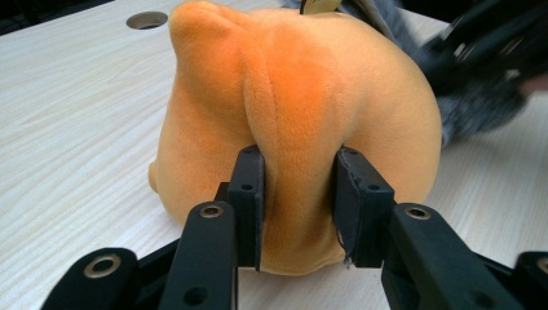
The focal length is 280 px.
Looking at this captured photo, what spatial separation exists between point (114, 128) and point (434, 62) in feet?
0.769

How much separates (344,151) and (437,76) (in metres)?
0.117

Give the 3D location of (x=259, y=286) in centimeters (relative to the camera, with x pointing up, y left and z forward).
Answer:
(-6.9, 0.8, 14.8)

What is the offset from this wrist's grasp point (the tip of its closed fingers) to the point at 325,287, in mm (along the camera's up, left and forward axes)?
(-63, -17, 35)

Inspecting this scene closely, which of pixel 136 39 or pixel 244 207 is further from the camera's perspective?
pixel 136 39

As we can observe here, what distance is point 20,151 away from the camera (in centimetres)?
20.4

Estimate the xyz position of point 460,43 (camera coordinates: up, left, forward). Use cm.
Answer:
(7.1, -11.8, 17.7)

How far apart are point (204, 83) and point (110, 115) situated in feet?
0.580

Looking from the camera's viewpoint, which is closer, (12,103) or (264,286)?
(264,286)

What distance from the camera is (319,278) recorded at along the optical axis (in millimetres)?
151

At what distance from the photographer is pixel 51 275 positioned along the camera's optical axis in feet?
0.489

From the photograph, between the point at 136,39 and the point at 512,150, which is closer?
the point at 512,150

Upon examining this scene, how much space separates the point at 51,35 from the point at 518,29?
42.5cm

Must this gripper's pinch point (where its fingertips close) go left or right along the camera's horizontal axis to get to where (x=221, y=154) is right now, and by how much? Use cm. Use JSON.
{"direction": "left", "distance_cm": 3.0}

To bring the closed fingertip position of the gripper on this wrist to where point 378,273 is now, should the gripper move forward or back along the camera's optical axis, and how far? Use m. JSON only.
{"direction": "forward", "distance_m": 0.040}

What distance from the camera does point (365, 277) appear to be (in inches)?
6.00

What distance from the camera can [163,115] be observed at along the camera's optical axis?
0.232m

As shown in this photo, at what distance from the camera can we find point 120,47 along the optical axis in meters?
0.302

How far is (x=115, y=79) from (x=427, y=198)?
0.282 meters

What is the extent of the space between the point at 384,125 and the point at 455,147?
0.147 m

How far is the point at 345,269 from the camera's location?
0.155 meters

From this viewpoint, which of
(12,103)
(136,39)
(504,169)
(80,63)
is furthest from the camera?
(136,39)

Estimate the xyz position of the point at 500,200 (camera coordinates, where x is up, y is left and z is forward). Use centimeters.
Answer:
(-3.1, -15.1, 18.6)

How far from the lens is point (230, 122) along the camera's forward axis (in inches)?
3.95

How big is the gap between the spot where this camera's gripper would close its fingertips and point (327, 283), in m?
0.074

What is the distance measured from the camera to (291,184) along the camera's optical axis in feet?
0.305

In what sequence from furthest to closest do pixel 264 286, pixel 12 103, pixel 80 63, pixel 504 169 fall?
pixel 80 63 > pixel 12 103 > pixel 504 169 > pixel 264 286
